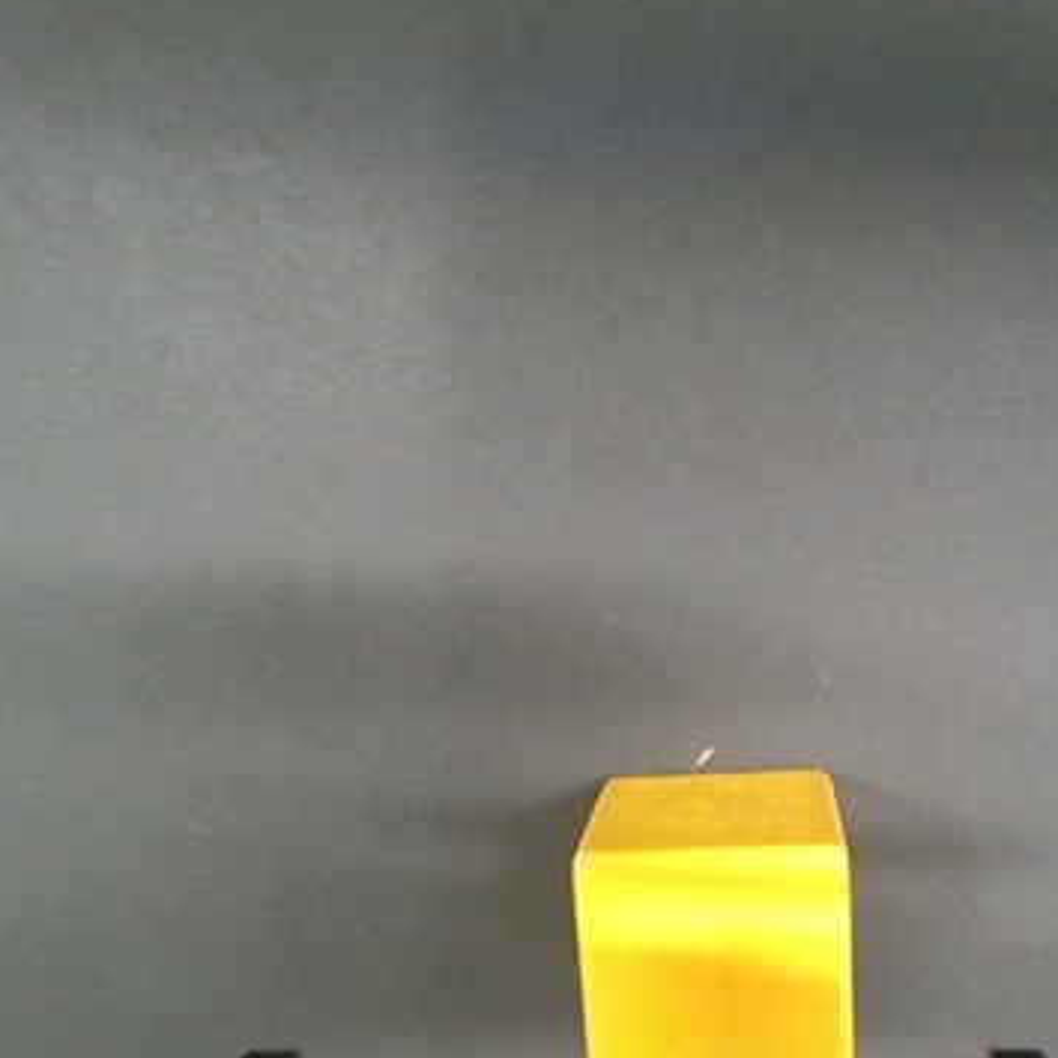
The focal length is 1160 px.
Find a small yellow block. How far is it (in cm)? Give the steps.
Pixel: (706, 874)
Endpoints: (582, 939), (851, 930)
Span in pixels = sqrt((851 - 582)^2 + (939 - 930)^2) = 269 px
Real span ≈ 4.9 cm
Depth = focal length * real span / span in pixels = 1160 * 4.9 / 269 = 21.1 cm
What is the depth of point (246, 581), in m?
0.250
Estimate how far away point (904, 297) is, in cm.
23.5
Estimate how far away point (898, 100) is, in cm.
22.7
